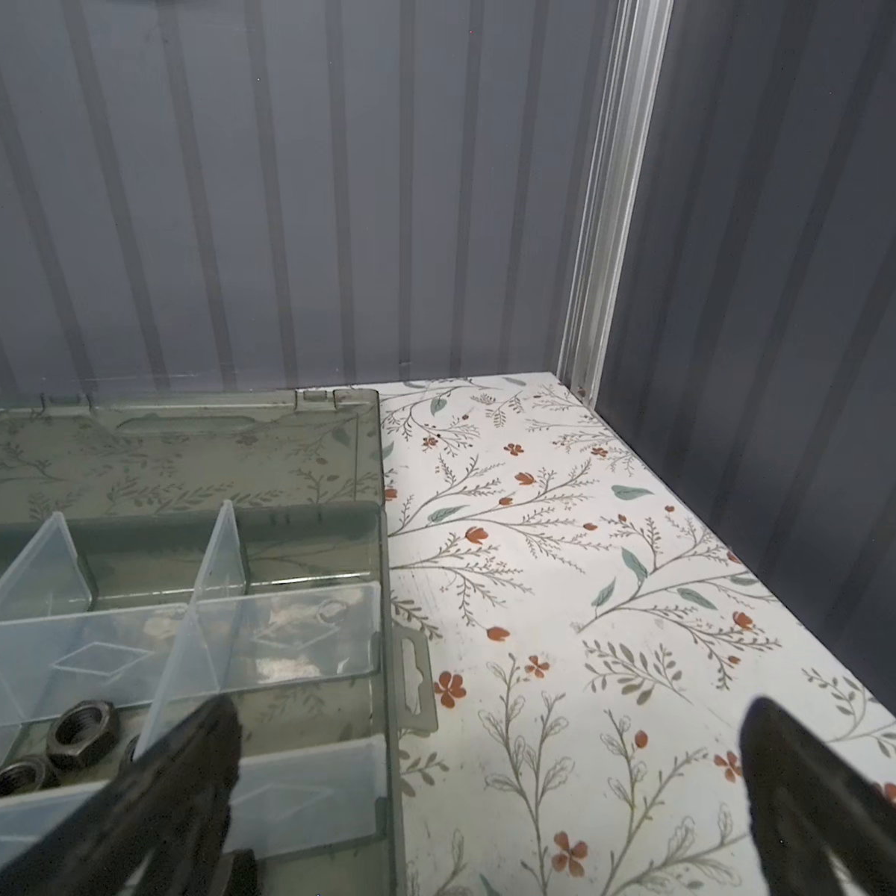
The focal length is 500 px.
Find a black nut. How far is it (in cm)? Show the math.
Location: (82, 735)
Endpoints: (65, 712), (101, 758)
Span in pixels = √((101 − 65)² + (758 − 712)²) = 58 px
Actual span ≈ 2.3 cm
Depth = focal length × actual span ÷ span in pixels = 500 × 2.3 ÷ 58 = 19.8 cm
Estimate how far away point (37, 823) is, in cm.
14.3
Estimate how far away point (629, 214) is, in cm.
49.9
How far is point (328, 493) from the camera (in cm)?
35.2
